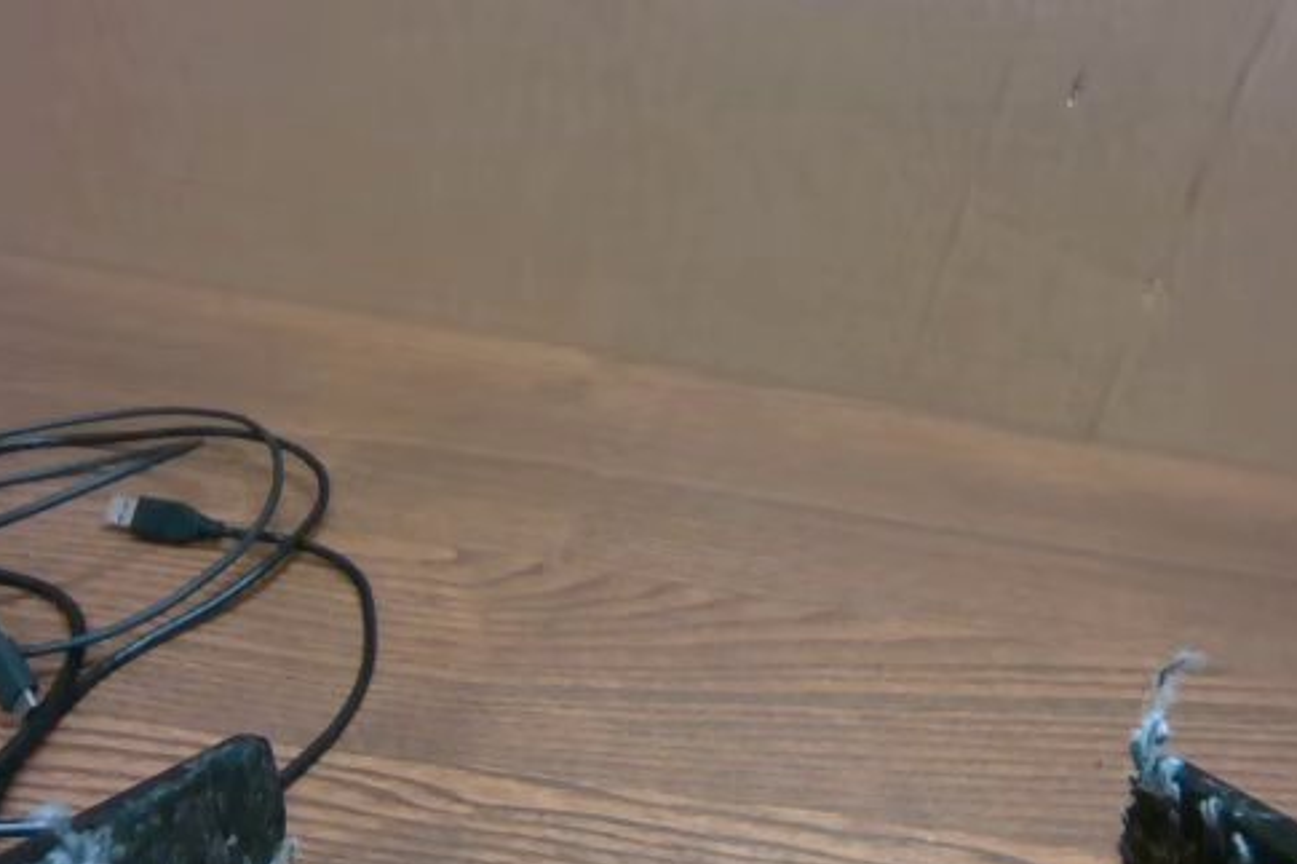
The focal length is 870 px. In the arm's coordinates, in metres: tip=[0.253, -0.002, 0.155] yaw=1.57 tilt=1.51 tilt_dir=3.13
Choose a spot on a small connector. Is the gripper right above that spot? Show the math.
Small connector: pixel (159, 520)
Where the gripper would land: below the picture
Gap right in the picture ≈ -0.207 m
Gap up in the picture ≈ 0.240 m
Picture right, in the arm's axes = (cos(yaw), sin(yaw)) = (cos(1.57), sin(1.57)) = (0.001, 1.000)
Picture up, in the arm's axes = (-sin(yaw), cos(yaw)) = (-1.000, 0.001)
Move = gap right · picture right + gap up · picture up = -0.207 · (0.001, 1.000) + 0.240 · (-1.000, 0.001) = (-0.240, -0.207) m
New position = tip + move = (0.253, -0.002) + (-0.240, -0.207) = (0.013, -0.209) m
Length of the move = √((-0.240)² + (-0.207)²) = 0.317 m
Lined up (within 0.02 m)? 0.317 ≥ 0.02, so no
